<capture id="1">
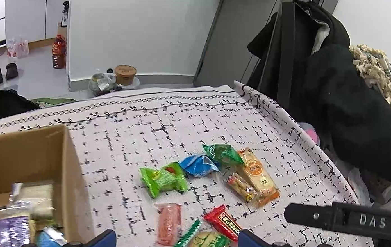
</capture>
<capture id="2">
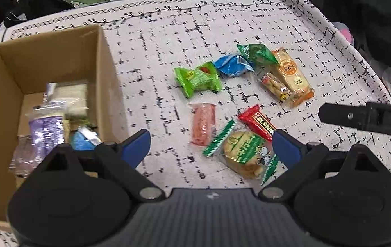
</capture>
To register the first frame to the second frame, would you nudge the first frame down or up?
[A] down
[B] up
B

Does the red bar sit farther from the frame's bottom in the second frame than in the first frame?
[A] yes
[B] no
A

